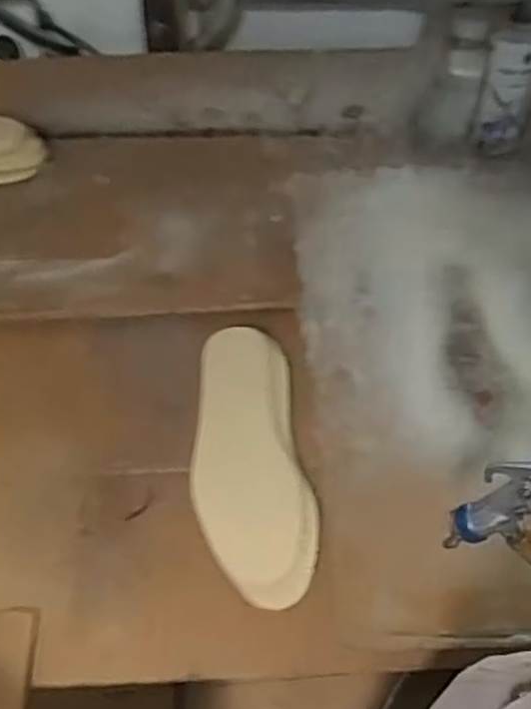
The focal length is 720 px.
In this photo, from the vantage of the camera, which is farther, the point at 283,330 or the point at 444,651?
the point at 283,330

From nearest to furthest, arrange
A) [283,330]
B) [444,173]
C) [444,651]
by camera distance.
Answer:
[444,651] < [283,330] < [444,173]

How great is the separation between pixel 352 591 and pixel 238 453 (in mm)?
157

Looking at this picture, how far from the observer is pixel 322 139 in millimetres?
989

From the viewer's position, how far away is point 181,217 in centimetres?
91.5

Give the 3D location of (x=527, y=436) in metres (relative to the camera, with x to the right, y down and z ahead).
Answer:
(0.256, 0.081, 0.695)

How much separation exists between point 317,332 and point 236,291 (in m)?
0.108

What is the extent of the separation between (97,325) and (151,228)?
17.1 centimetres

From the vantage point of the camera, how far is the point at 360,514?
0.654 metres

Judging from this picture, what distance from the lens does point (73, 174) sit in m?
0.962

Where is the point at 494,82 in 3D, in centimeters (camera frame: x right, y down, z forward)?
(28.3, -33.4, 90.4)

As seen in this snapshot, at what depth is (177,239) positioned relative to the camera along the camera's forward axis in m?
0.865

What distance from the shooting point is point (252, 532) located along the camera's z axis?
0.605 metres

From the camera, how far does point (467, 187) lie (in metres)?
0.858

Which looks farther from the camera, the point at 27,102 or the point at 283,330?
the point at 27,102

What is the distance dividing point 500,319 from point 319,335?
195mm

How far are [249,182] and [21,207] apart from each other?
0.306m

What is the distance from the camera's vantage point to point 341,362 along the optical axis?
733 millimetres

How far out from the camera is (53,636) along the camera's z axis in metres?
0.591

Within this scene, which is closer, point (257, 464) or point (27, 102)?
point (257, 464)

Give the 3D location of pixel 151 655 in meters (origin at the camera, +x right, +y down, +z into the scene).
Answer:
(-0.097, 0.255, 0.592)

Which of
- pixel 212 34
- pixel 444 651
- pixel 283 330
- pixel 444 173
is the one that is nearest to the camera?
pixel 444 651

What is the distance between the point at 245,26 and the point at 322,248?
1.155 ft
